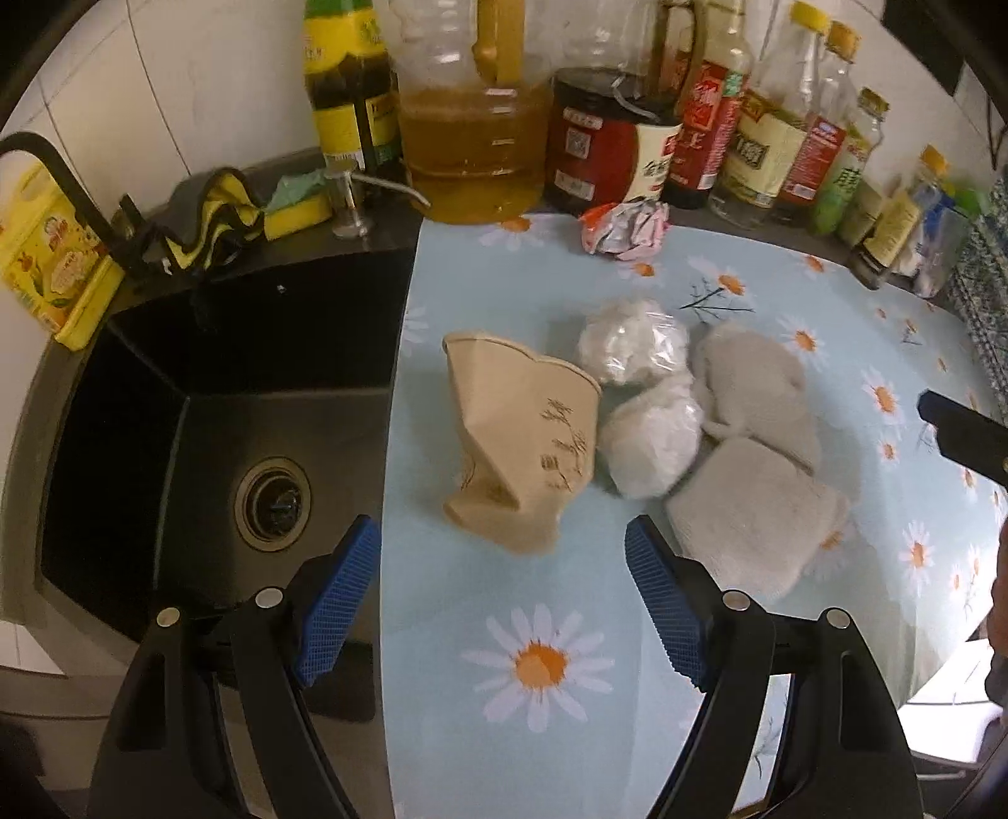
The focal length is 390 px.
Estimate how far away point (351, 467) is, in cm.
39.4
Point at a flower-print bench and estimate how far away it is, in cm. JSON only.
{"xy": [542, 725], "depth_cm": 13.9}
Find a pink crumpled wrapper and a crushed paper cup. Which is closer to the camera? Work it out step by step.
Pink crumpled wrapper: at (624, 230), depth ≈ 23.3 cm
Crushed paper cup: at (523, 441), depth ≈ 14.3 cm
Compare the depths: 14.3 < 23.3
Closer to the camera: crushed paper cup
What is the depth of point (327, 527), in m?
0.369
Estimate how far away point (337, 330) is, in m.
0.337
